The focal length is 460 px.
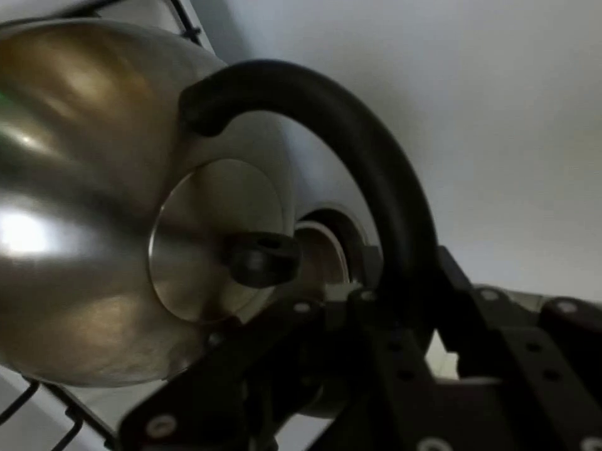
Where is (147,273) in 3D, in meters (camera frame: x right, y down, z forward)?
(-0.050, 0.016, 0.152)

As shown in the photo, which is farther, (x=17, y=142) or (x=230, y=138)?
(x=230, y=138)

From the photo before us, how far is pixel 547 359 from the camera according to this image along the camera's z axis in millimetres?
92

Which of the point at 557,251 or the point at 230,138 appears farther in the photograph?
the point at 557,251

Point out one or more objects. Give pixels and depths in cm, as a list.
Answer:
- arched black handle [389,188]: 12.8 cm

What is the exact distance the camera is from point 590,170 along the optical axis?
49.6cm

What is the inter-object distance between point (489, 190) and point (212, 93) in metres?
0.503

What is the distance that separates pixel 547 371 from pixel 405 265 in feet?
0.166

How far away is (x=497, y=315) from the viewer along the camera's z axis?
0.116m

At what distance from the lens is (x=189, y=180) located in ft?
0.516

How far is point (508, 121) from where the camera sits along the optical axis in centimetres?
50.8

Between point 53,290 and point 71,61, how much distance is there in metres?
0.074

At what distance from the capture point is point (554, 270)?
0.604 metres

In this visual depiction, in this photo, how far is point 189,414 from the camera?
85mm

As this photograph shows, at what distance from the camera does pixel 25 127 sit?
14.2cm

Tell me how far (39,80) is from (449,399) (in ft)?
0.482

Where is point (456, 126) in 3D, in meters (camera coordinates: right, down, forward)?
(0.186, -0.118, 0.544)
